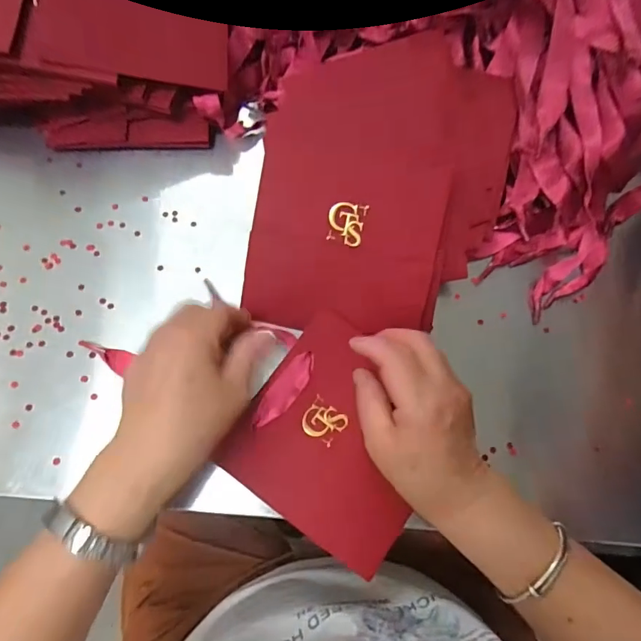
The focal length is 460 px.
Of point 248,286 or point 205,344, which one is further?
point 248,286

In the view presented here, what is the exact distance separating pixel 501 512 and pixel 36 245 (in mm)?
407

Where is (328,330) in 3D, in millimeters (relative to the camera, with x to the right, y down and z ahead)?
(6, 8, 353)

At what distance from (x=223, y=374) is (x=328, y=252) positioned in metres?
0.128

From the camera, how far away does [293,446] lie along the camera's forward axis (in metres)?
0.334

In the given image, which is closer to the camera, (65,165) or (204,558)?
(65,165)

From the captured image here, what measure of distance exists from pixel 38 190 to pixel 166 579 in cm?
37.8

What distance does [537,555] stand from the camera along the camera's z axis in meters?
0.282

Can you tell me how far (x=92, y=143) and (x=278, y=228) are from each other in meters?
0.197

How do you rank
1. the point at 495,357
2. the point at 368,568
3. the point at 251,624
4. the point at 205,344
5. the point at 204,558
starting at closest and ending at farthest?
1. the point at 205,344
2. the point at 368,568
3. the point at 251,624
4. the point at 204,558
5. the point at 495,357

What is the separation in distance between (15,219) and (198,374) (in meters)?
0.249

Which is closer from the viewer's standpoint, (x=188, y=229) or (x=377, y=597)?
(x=377, y=597)

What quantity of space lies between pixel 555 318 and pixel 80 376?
1.648 ft

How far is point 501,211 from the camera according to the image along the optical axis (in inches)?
15.27

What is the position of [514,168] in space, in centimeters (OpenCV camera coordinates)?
(16.6, -13.1, 39.1)

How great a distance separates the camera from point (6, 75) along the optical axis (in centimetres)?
35.5

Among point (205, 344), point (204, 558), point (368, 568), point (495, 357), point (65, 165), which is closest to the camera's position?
point (205, 344)

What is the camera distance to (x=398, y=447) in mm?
288

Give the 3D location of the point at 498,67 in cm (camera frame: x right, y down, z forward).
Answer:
(15.1, -21.6, 38.9)

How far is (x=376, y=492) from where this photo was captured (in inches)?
12.89

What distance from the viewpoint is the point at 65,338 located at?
357 mm

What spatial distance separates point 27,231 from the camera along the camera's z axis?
1.260 ft

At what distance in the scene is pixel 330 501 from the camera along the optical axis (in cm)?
32.9
